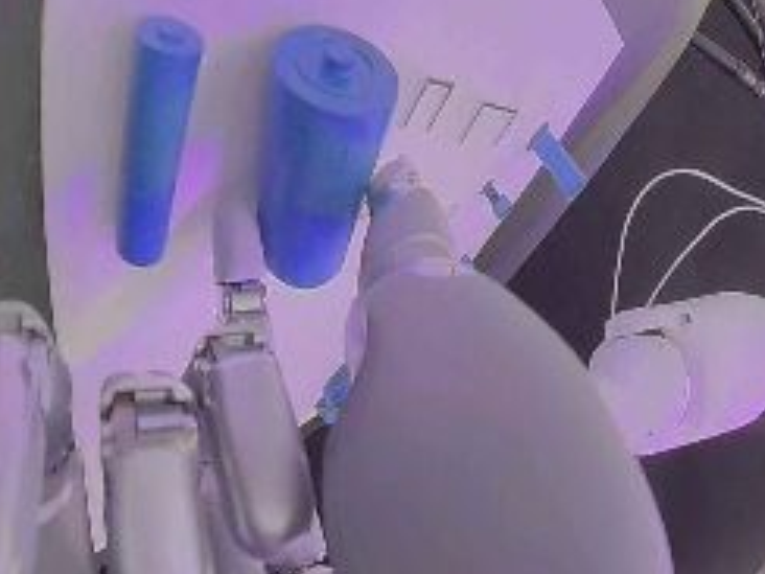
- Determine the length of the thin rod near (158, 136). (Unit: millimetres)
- 49mm.
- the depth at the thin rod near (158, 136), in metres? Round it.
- 0.08m.
